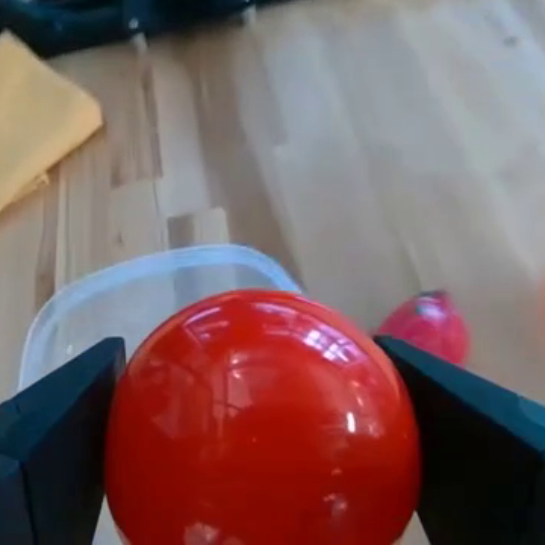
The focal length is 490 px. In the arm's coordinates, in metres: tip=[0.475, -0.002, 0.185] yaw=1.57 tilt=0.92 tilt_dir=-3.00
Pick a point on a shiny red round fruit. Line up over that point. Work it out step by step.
Shiny red round fruit: at (265, 417)
Going straight down, the gripper lands at: (253, 358)
Error right in the picture: about 0.004 m
Error up in the picture: about -0.021 m
Picture right, in the arm's axes = (cos(yaw), sin(yaw)) = (cos(1.57), sin(1.57)) = (0.001, 1.000)
Picture up, in the arm's axes = (-sin(yaw), cos(yaw)) = (-1.000, 0.001)
Move = error right * picture right + error up * picture up = 0.004 * (0.001, 1.000) + (-0.021) * (-1.000, 0.001) = (0.021, 0.004) m
Target = tip + move = (0.475, -0.002) + (0.021, 0.004) = (0.496, 0.002) m
Length of the move = sqrt(0.021^2 + 0.004^2) = 0.021 m
Lined up before moving (within 0.02 m)? 0.021 >= 0.02, so no
